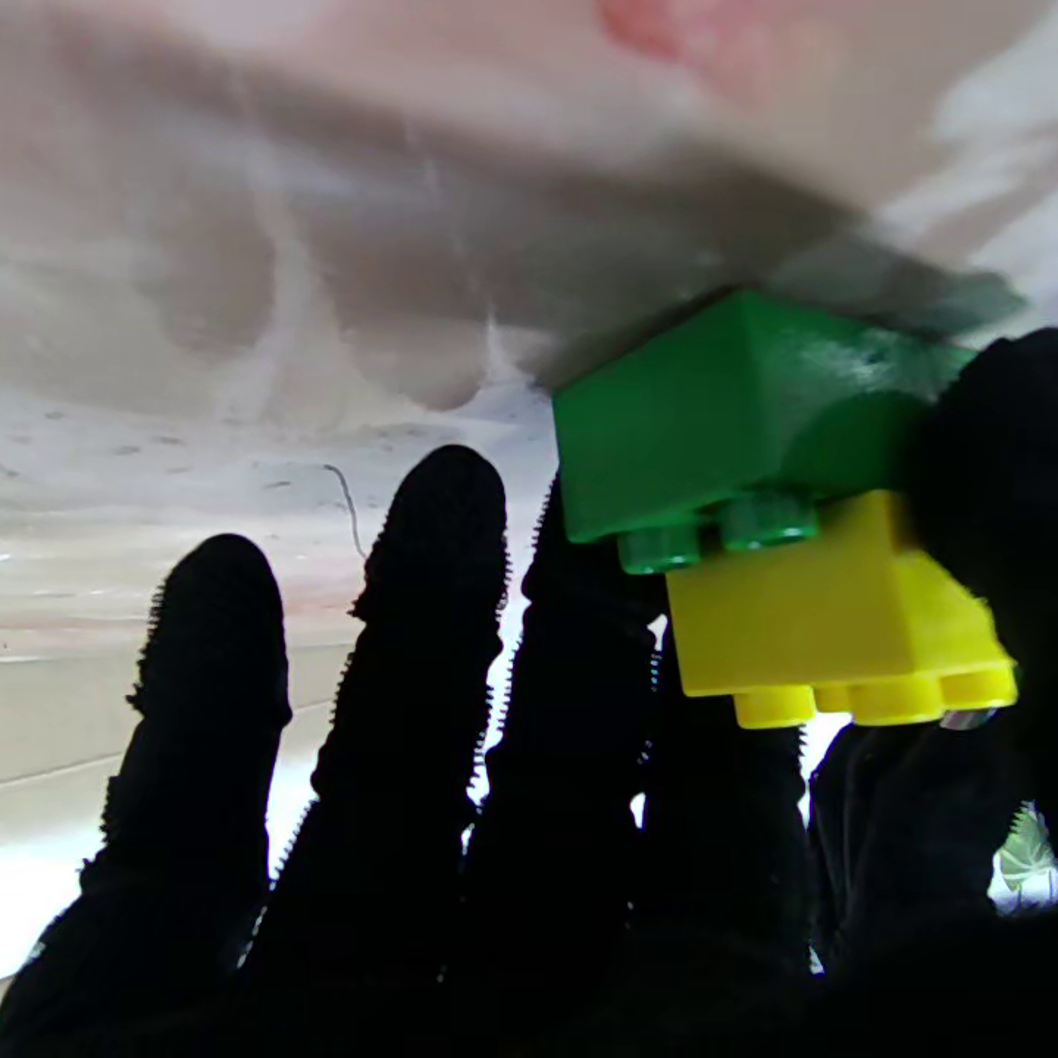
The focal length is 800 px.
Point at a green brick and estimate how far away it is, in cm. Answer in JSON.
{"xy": [744, 423], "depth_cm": 7.4}
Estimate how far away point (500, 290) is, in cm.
7.7
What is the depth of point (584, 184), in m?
0.06
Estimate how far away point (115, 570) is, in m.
0.20
